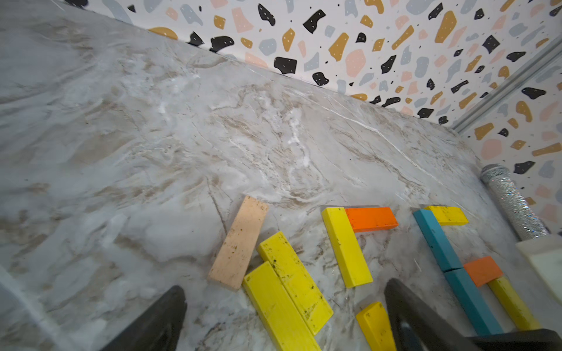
Prompt: Can you tell which is nearer the fingertips, the yellow wooden plank at <354, 268> or the paler yellow block at <276, 250>? Reply in plain English.
Response: Comparing distances from the fingertips to the yellow wooden plank at <354, 268> and to the paler yellow block at <276, 250>, the shorter one belongs to the paler yellow block.

Prompt: How far left/right must the TCP travel to sit in line with the orange block at <371, 218>? Answer in centimeters. Reply in plain English.
Response: For the fingers to line up with the orange block at <371, 218>, the hand should shift 13.2 cm to the right.

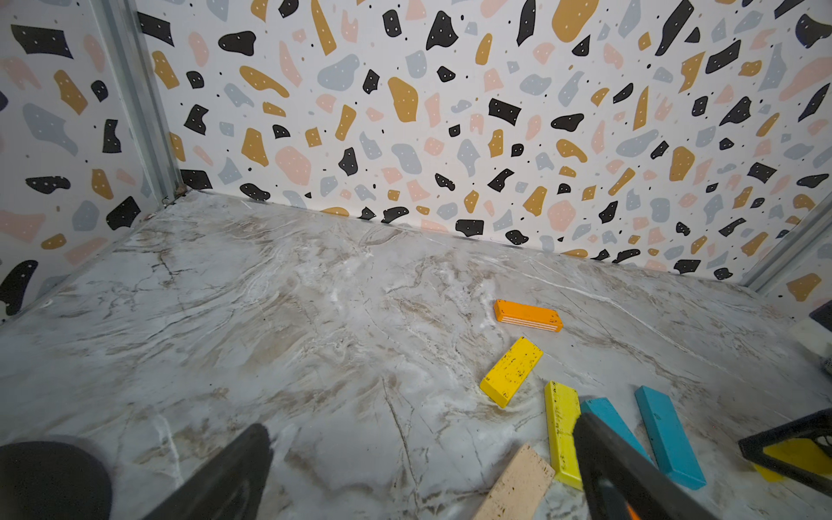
Prompt: Can you tell which is nearer the fingertips, the plain beige wooden plank or the yellow block at <504, 380>? Reply in plain English.
Response: Comparing distances from the fingertips to the plain beige wooden plank and to the yellow block at <504, 380>, the shorter one belongs to the plain beige wooden plank.

Prompt: How far left/right must the TCP travel to sit in line with the orange block at <512, 313>? Answer in centimeters. Reply in plain English.
Response: For the fingers to line up with the orange block at <512, 313>, the hand should shift 13.3 cm to the right.

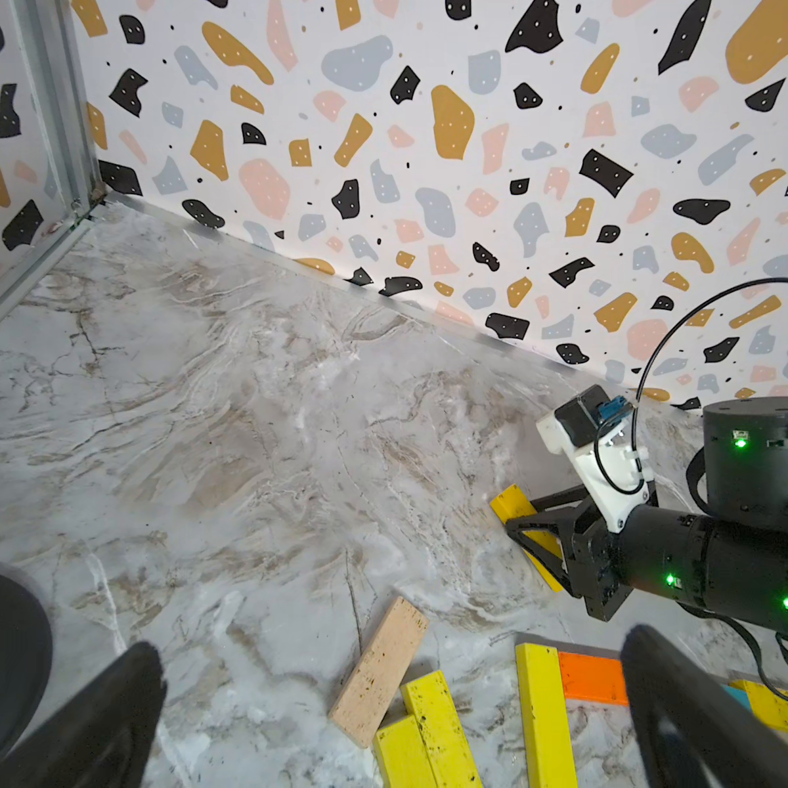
Prompt: Can you tell which is nearer the fingertips, the paler yellow block at <398, 743> or the yellow wooden plank at <543, 704>? Reply in plain English.
Response: Comparing distances from the fingertips to the paler yellow block at <398, 743> and to the yellow wooden plank at <543, 704>, the shorter one belongs to the paler yellow block.

Prompt: How far left/right must the TCP travel to sit in line with the orange block at <591, 674>? Answer in centimeters. Reply in plain English.
Response: For the fingers to line up with the orange block at <591, 674>, the hand should shift 16.8 cm to the right.

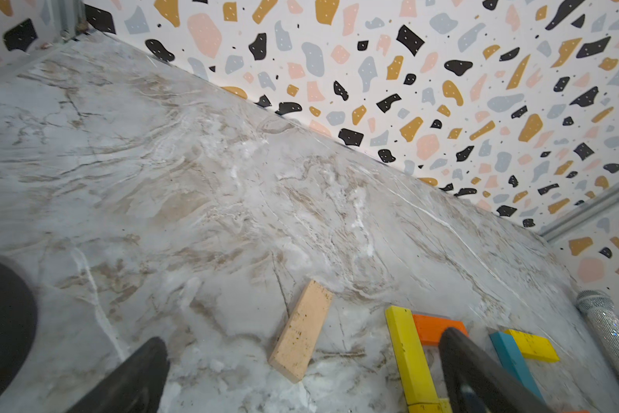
Prompt: How far left/right must the TCP travel to sit in line with the short yellow top plank at <418, 385>? Answer in centimeters. Reply in plain English.
Response: For the fingers to line up with the short yellow top plank at <418, 385>, the hand should shift 12.4 cm to the right.

